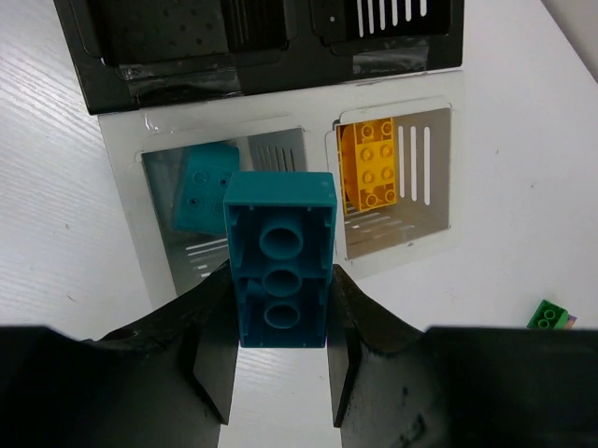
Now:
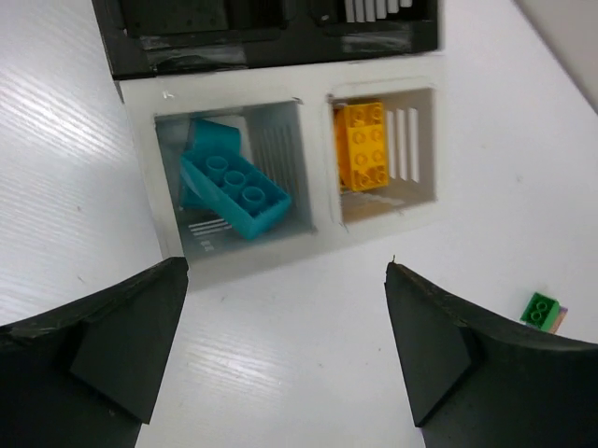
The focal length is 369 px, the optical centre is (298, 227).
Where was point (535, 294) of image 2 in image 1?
[543, 302]
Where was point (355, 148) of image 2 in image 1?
[362, 166]
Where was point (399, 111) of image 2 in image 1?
[411, 128]
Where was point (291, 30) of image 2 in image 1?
[293, 50]
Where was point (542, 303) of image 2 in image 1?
[550, 311]
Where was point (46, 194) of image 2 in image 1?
[31, 213]
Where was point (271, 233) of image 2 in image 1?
hidden
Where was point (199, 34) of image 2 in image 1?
[188, 59]
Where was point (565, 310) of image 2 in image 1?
[574, 318]
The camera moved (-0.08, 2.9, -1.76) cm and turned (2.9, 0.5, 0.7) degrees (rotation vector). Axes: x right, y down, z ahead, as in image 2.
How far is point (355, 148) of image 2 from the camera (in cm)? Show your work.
Match in image 1: (362, 166)
Lens distortion: small
With the camera's turn undone = (362, 166) rotated by (-2.9, -0.5, -0.7) degrees = (358, 184)
Parallax in y = 184 - 148 = 36 px
Pixels from centre = 184 - 227 = -43 px
Depth = (focal length * move down - pixels from centre * move ahead) / parallax = (369 * 2.9 - (-43) * (-1.76)) / 36 = (1070.1 - 75.68) / 36 = 994.42 / 36 = 27.6 cm
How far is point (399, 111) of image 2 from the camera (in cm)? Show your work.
Match in image 1: (411, 128)
Lens distortion: small
With the camera's turn undone = (411, 128) rotated by (-2.9, -0.5, -0.7) degrees = (405, 147)
Parallax in y = 147 - 111 = 36 px
Pixels from centre = 147 - 227 = -80 px
Depth = (focal length * move down - pixels from centre * move ahead) / parallax = (369 * 2.9 - (-80) * (-1.76)) / 36 = (1070.1 - 140.8) / 36 = 929.3 / 36 = 25.8 cm
